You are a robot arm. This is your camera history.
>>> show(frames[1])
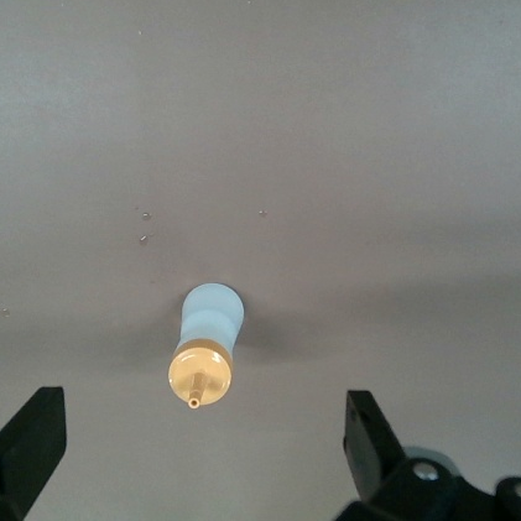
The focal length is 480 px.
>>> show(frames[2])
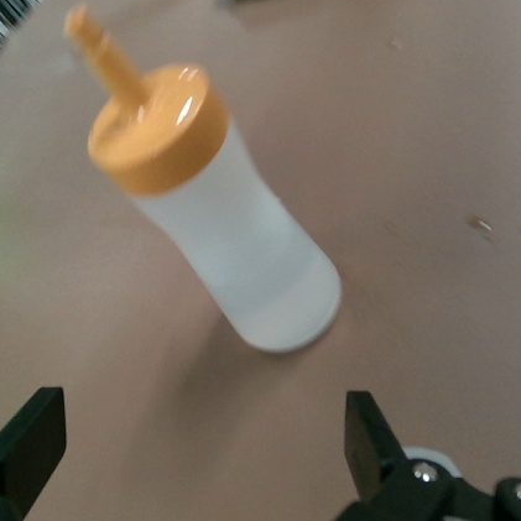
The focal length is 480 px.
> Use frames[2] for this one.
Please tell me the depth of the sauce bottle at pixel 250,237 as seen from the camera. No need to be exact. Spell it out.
nineteen centimetres
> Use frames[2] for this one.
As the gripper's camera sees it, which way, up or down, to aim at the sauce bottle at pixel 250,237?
up
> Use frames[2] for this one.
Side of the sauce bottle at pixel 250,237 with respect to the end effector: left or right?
right
